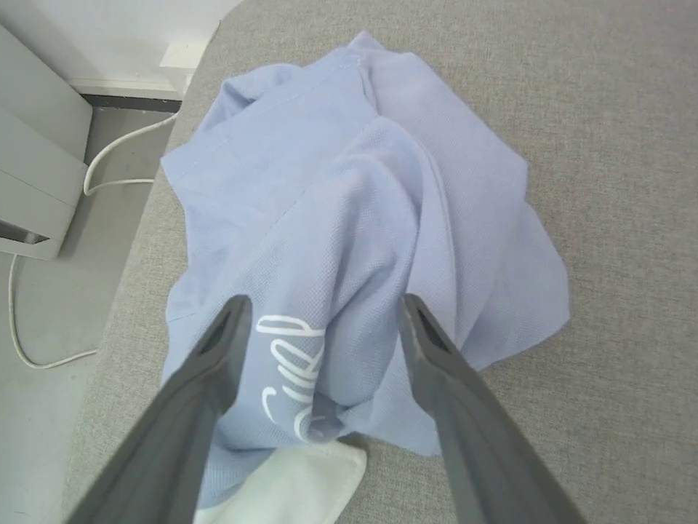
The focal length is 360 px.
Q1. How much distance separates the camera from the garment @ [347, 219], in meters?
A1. The camera is 0.143 m from the garment @ [347, 219].

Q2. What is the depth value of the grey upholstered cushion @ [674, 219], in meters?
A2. About 0.198 m.

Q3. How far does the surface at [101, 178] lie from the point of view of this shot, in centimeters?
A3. It's 73.1 cm away.

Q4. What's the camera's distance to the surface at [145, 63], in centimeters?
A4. About 65.7 cm from the camera.

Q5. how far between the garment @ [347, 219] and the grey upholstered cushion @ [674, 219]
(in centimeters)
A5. I get 19.0 cm.

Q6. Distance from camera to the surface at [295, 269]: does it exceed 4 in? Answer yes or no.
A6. Yes

